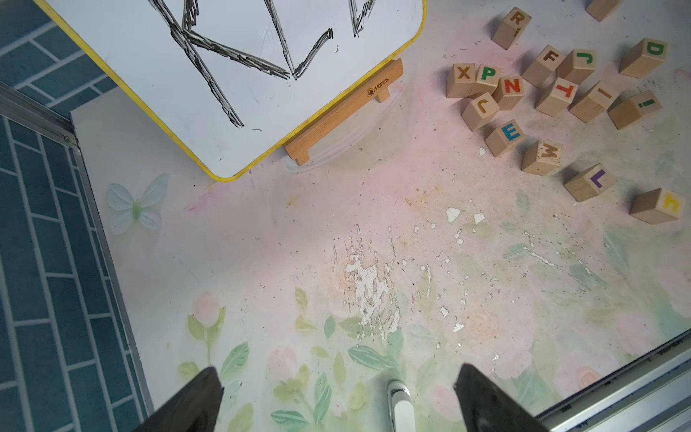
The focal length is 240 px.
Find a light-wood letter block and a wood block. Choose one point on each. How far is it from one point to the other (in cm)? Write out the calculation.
Light-wood letter block: at (481, 110), depth ≈ 33.3 cm
Wood block: at (594, 180), depth ≈ 30.6 cm
Gap across the image ≈ 15.9 cm
Depth gap = 33.3 - 30.6 = 2.7 cm
Distance = √(gap across the image² + depth gap²) = √(15.9² + 2.7²) = 16.1 cm
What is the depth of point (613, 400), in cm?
28.9
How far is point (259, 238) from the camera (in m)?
0.357
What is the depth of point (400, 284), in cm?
32.9
